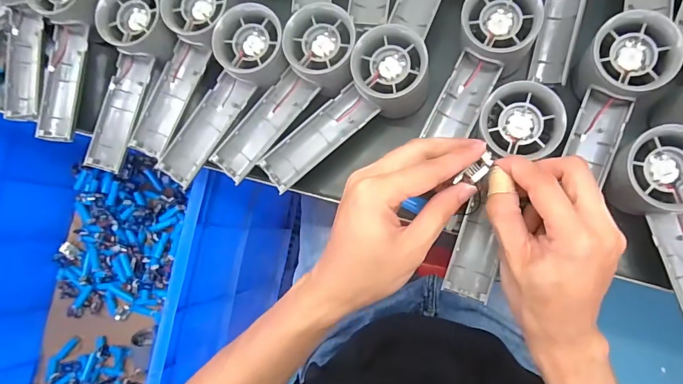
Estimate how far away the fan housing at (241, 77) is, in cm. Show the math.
Edge pixels: (275, 14), (159, 169)
Physical span ≈ 16.0 cm
Apparent span = √((275 - 159)² + (169 - 14)²) = 194 px
Focal length ≈ 410 px
Distance from the camera = focal length · physical span / apparent span = 410 · 16.0 / 194 = 33.8 cm
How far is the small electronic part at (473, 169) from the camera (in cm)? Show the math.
Edge pixels: (452, 184), (491, 153)
Physical span ≈ 3.3 cm
Apparent span = √((491 - 452)² + (184 - 153)²) = 50 px
Distance from the camera = focal length · physical span / apparent span = 410 · 3.3 / 50 = 27.1 cm
